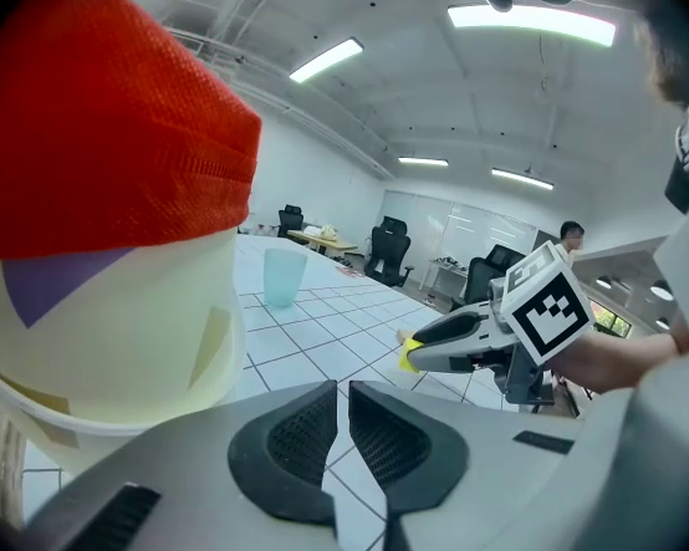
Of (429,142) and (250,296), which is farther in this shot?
(429,142)

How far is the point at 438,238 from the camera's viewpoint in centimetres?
462.5

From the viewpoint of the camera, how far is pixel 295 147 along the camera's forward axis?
136.66 inches

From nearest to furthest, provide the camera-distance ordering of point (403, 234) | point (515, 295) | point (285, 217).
point (515, 295), point (403, 234), point (285, 217)

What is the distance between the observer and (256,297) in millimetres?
349

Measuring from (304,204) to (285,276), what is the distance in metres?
4.169

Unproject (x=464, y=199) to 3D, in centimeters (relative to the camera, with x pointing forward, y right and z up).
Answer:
(419.7, 304.8, 198.1)

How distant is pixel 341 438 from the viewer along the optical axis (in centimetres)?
13.8

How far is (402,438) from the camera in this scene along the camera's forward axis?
59 millimetres

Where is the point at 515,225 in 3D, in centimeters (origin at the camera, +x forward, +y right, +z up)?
(346.8, 399.1, 123.6)

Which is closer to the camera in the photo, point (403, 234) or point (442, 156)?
point (403, 234)

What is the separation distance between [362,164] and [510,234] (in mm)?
4185

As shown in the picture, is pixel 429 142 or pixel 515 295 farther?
pixel 429 142

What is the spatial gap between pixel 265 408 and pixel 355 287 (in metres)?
0.511

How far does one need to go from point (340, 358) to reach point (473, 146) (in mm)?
5286

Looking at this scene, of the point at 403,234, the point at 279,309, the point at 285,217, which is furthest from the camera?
the point at 285,217

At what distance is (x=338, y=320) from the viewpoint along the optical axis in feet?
1.166

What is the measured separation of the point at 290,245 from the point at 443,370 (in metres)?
0.906

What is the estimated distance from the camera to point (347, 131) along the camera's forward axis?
382.8 centimetres

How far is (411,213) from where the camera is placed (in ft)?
16.746

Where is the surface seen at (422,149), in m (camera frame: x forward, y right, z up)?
(4.479, 2.113, 3.482)

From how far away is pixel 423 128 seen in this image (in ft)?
12.314

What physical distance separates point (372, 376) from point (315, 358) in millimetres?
81
